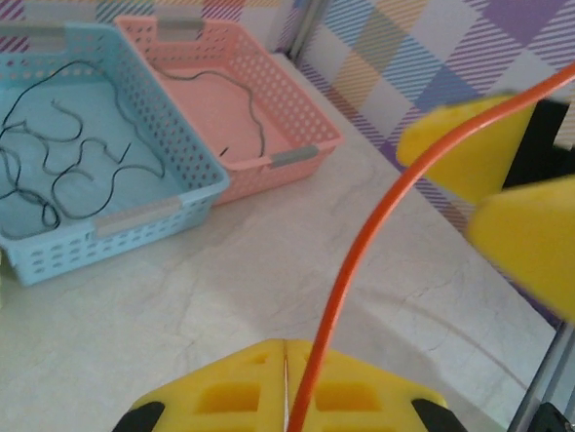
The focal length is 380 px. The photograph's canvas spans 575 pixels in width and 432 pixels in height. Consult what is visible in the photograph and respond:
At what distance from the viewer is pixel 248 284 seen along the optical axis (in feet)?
1.41

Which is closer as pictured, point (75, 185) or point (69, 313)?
point (69, 313)

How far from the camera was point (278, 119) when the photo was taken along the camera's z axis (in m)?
0.61

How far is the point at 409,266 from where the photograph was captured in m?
0.55

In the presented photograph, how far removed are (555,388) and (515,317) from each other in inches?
3.95

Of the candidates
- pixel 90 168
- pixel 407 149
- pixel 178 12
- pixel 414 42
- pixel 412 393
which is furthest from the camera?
pixel 414 42

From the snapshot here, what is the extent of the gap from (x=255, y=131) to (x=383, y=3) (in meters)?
0.35

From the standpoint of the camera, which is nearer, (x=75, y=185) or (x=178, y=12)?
(x=75, y=185)

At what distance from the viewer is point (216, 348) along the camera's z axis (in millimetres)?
371

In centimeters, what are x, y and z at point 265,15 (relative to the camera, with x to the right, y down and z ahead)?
(-4.2, -38.9, 73.6)

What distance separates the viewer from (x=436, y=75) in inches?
26.37

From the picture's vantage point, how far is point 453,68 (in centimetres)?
64.6

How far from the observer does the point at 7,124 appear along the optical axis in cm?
42.7

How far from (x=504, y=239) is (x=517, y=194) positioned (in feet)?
0.04

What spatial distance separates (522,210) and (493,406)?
464 mm

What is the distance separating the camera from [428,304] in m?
0.52

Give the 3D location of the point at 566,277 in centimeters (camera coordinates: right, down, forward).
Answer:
(6.9, 1.5, 9.5)
